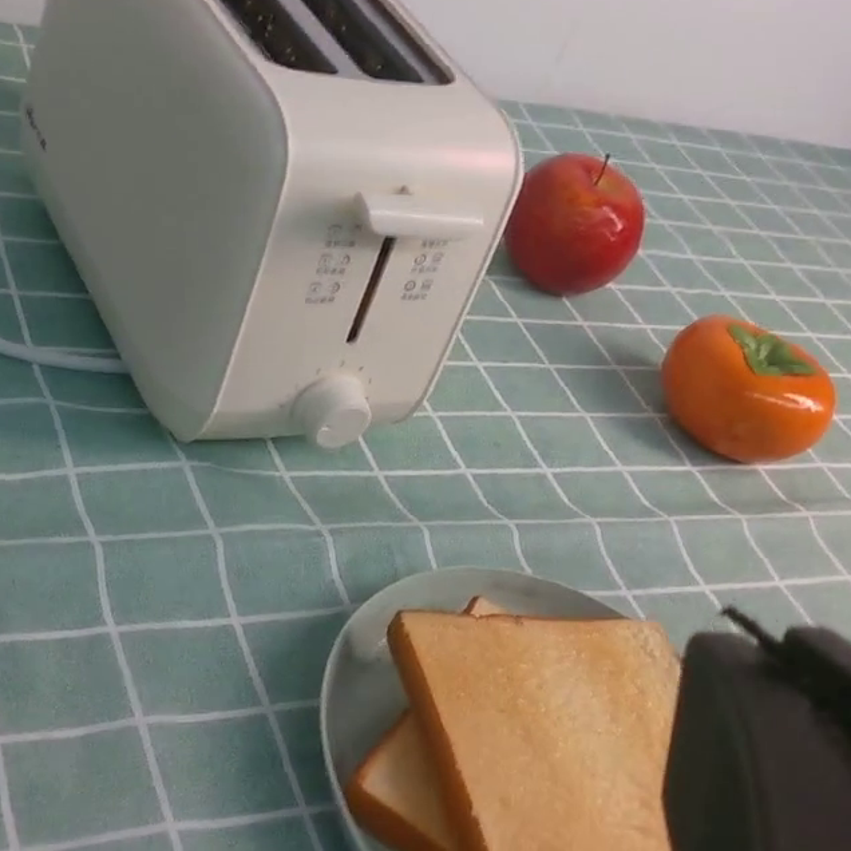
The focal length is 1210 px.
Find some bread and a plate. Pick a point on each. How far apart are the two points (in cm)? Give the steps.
Bread: pixel (387, 790), depth ≈ 39.4 cm
Plate: pixel (364, 700), depth ≈ 43.4 cm
Offset across the image ≈ 2.0 cm
Depth offset = 43.4 - 39.4 = 4.0 cm
Distance = √(offset across the image² + depth offset²) = √(2.0² + 4.0²) = 4.5 cm
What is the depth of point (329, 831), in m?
0.399
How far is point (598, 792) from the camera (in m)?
0.410
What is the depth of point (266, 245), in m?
0.425
